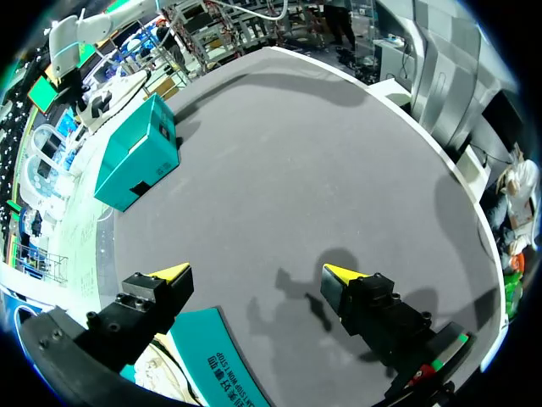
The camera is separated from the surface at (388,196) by 287 mm.
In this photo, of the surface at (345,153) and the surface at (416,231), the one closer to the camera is the surface at (416,231).
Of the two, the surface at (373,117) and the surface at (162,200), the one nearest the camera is the surface at (373,117).
